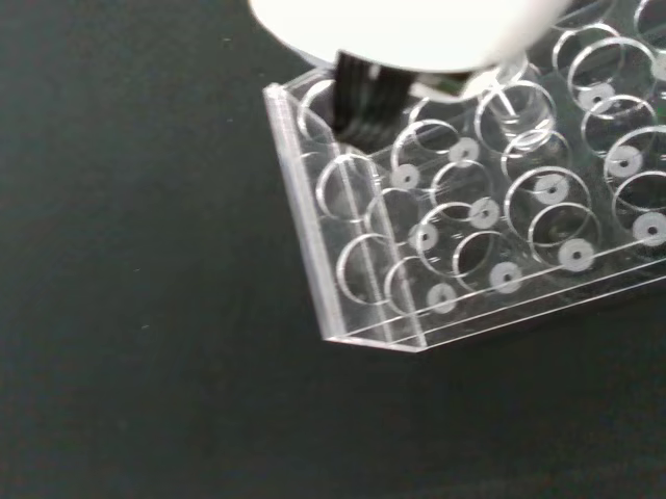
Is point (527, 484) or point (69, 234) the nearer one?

point (527, 484)

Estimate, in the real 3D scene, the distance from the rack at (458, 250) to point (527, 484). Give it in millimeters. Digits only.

83

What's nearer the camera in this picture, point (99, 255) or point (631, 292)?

point (631, 292)

